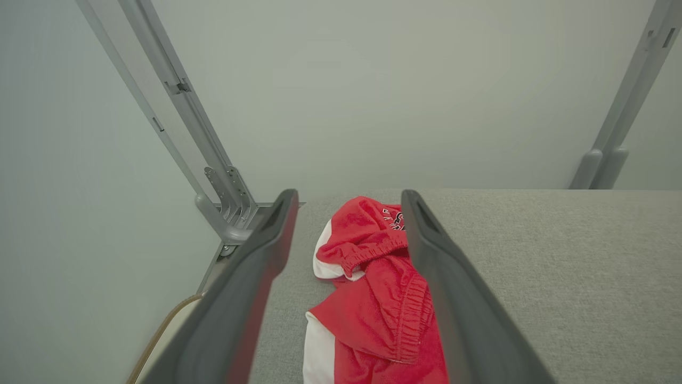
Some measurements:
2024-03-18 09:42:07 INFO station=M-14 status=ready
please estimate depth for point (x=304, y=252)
33.7 cm.
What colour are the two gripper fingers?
Dark grey
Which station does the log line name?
M-14
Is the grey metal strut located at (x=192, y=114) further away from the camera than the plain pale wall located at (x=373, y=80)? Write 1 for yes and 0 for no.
1
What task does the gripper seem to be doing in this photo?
Picking up or handling clothing
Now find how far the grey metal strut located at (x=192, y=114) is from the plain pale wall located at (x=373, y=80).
45.7 cm.
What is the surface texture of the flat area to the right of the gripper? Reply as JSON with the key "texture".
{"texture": "speckled, fabric-like"}
